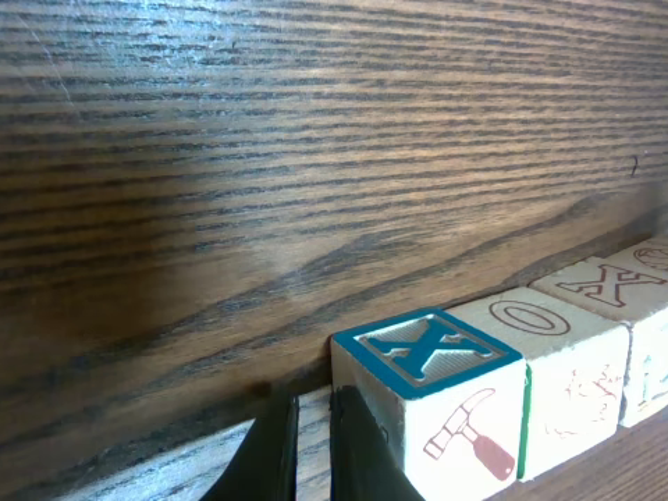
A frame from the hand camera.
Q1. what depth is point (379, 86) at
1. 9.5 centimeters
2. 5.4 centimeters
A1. 1

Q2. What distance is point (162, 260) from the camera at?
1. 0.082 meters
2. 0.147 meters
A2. 1

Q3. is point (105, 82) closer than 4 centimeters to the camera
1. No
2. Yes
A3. 1

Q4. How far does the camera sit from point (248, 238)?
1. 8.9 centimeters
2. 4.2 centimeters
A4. 1

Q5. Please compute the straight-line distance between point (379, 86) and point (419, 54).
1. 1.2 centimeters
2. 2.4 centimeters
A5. 1

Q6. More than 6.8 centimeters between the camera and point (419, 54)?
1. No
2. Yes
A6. 2

